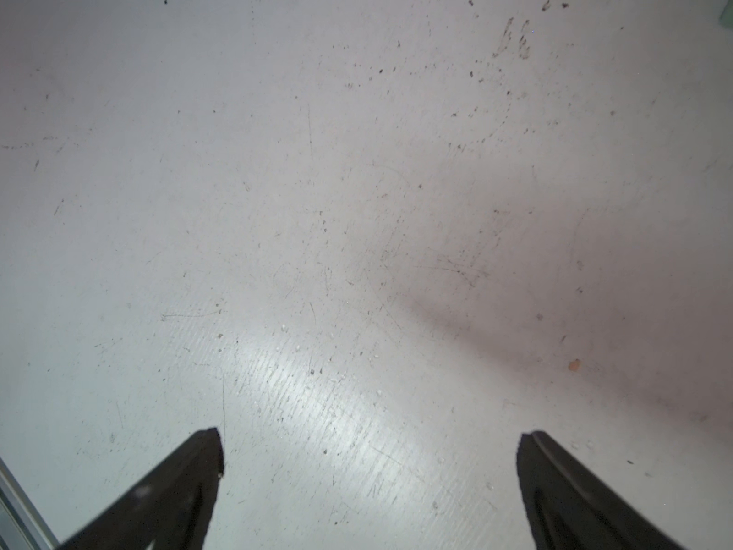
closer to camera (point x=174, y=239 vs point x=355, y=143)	point x=355, y=143
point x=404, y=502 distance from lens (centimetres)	17
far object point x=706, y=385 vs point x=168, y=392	point x=168, y=392
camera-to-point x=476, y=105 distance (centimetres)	17
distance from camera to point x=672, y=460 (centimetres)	13
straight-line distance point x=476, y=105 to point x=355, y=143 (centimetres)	7
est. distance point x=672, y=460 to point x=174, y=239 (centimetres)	32
